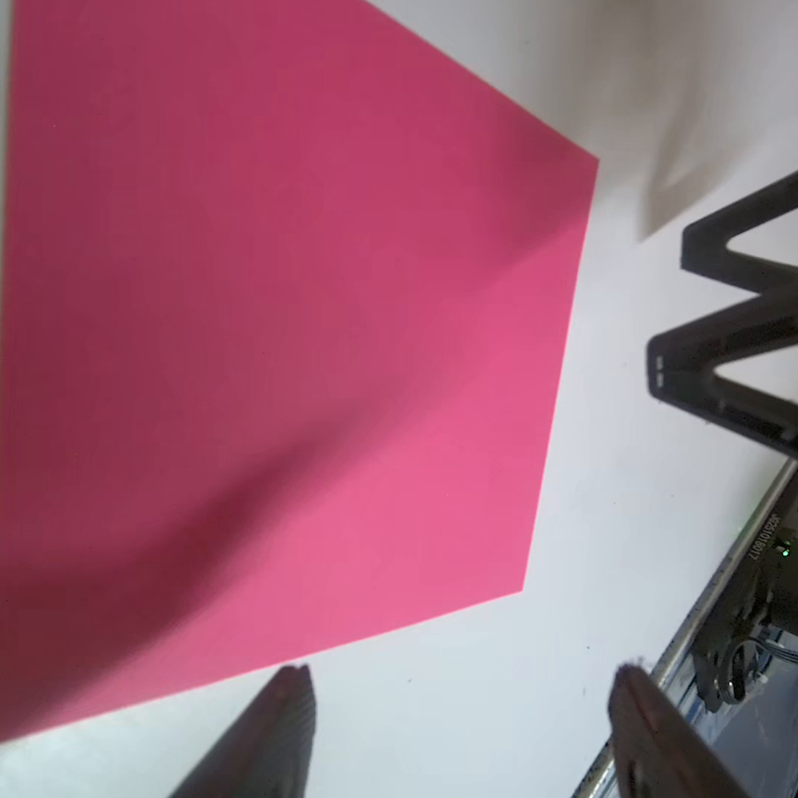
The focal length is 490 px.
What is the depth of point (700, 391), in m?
0.130
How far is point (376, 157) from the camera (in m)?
0.115
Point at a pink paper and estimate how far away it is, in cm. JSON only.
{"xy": [296, 221], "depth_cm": 10.6}
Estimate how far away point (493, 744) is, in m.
0.190
